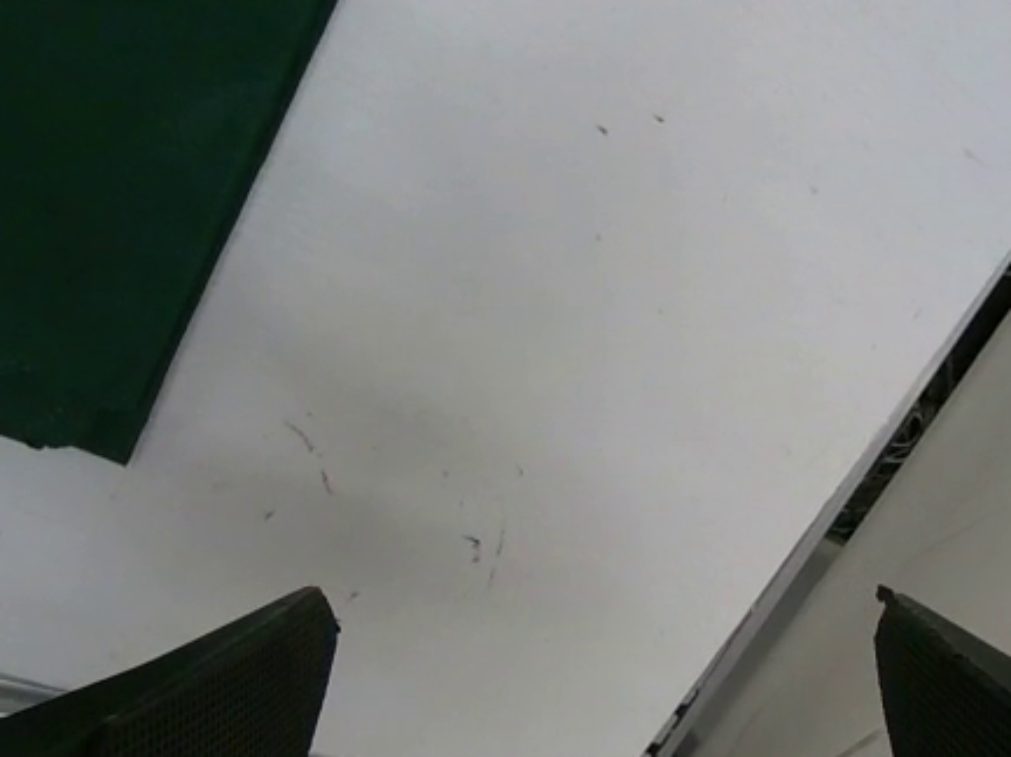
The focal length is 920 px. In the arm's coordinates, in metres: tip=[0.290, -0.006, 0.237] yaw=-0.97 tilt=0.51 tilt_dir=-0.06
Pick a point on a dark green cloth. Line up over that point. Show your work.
Dark green cloth: at (92, 82)
Spot straight below the gripper: (428, 277)
Gap right in the picture ~ -0.093 m
Gap up in the picture ~ 0.069 m
Picture right, in the arm's axes = (cos(yaw), sin(yaw)) = (cos(-0.97), sin(-0.97)) = (0.565, -0.825)
Picture up, in the arm's axes = (-sin(yaw), cos(yaw)) = (0.825, 0.565)
Move = gap right * picture right + gap up * picture up = -0.093 * (0.565, -0.825) + 0.069 * (0.825, 0.565) = (0.004, 0.116) m
Target = tip + move = (0.290, -0.006) + (0.004, 0.116) = (0.294, 0.110) m
Distance to move = sqrt(0.004**2 + 0.116**2) = 0.116 m
Lined up to begin with (within 0.02 m)? 0.116 >= 0.02, so no
